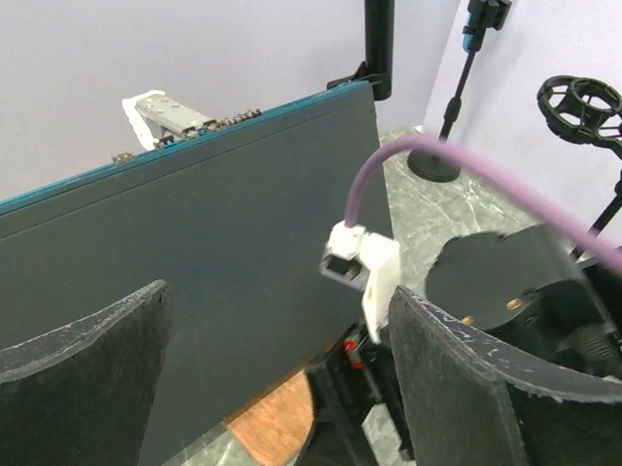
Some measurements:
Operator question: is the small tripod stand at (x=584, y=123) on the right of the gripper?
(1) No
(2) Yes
2
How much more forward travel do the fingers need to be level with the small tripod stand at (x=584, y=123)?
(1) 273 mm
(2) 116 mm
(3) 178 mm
1
